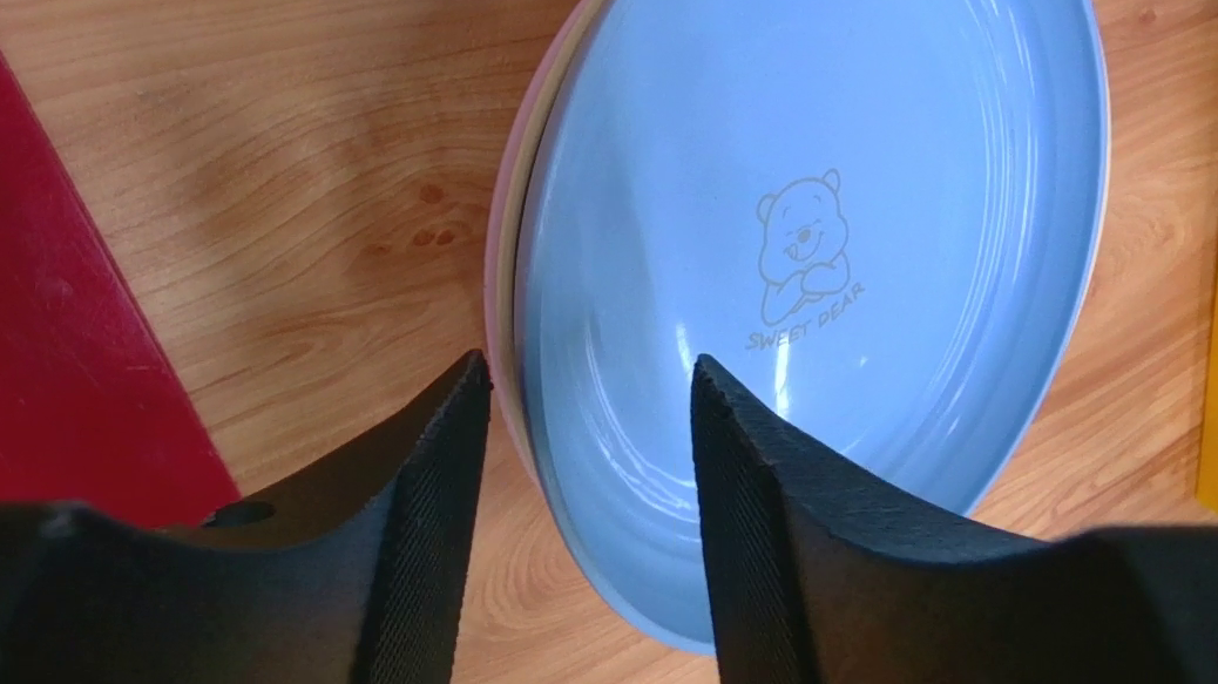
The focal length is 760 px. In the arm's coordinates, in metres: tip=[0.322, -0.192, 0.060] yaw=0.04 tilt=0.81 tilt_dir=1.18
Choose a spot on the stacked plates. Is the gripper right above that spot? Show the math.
Stacked plates: pixel (837, 92)
Spot straight below the gripper: (556, 349)
Gap right in the image ≈ 0.079 m
Gap up in the image ≈ 0.058 m
Image right, in the arm's axes = (cos(yaw), sin(yaw)) = (cos(0.04), sin(0.04)) = (0.999, 0.040)
Image up, in the arm's axes = (-sin(yaw), cos(yaw)) = (-0.040, 0.999)
Move = gap right · image right + gap up · image up = 0.079 · (0.999, 0.040) + 0.058 · (-0.040, 0.999) = (0.077, 0.061) m
Goal = tip + move = (0.322, -0.192) + (0.077, 0.061) = (0.399, -0.131) m
Distance to move = √(0.077² + 0.061²) = 0.098 m
Lined up (within 0.02 m)? 0.098 ≥ 0.02, so no
